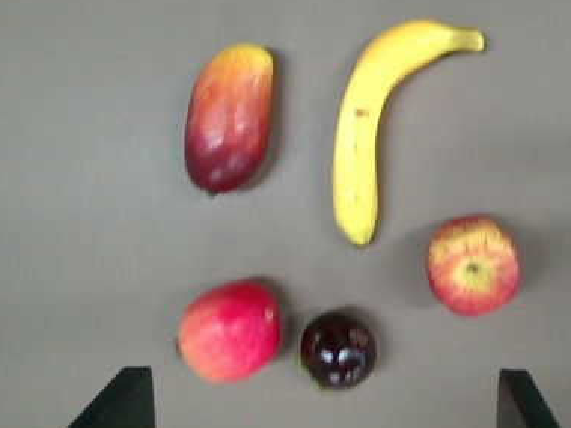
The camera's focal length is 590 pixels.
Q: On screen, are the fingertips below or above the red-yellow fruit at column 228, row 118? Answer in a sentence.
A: In the photo, the fingertips are below the red-yellow fruit at column 228, row 118.
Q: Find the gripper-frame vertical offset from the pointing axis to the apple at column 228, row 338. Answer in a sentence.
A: The up/down move of the end effector in its own frame that lines it up with the apple at column 228, row 338 is 8.3 cm down.
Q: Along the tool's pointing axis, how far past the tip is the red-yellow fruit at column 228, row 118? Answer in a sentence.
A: Looking down the gripper's axis, the fingertips are behind the red-yellow fruit at column 228, row 118 by 28.7 cm.
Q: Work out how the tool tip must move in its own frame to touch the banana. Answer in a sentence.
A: My fingers reach the banana once I move 4.6 cm right, 13.9 cm up and 29.5 cm forward.
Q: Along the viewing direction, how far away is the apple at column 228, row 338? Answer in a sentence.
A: The apple at column 228, row 338 appears at a camera distance of 44.0 cm.
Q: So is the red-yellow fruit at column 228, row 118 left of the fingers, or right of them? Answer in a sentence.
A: Measured against the claw, the red-yellow fruit at column 228, row 118 lies left.
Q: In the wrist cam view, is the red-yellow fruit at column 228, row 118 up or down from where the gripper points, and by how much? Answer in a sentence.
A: From the hand camera's perspective, the red-yellow fruit at column 228, row 118 is offset from the gripper centerline by 8.3 cm up.
